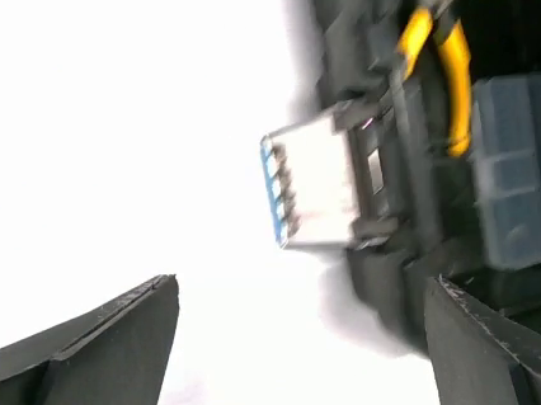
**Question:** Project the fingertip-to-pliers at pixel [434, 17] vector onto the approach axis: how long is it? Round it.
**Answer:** Approximately 21 cm

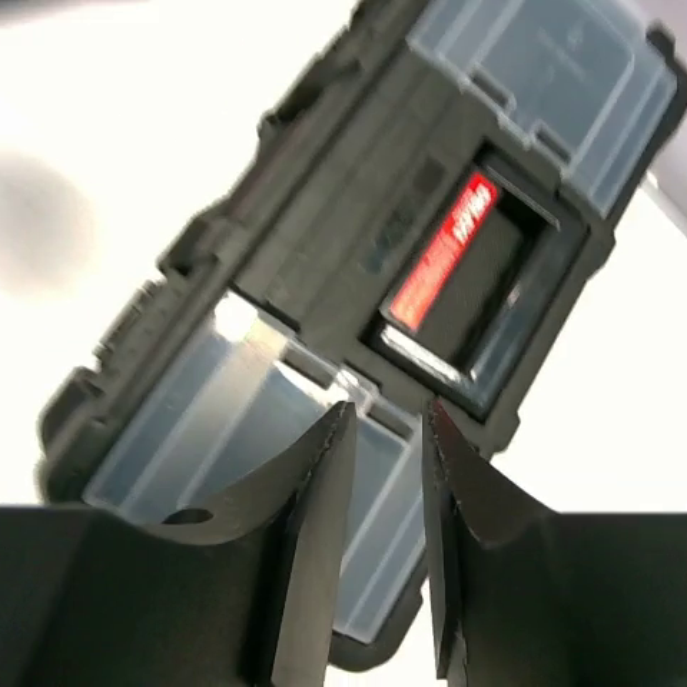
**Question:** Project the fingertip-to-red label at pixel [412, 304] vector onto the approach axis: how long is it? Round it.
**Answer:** Approximately 11 cm

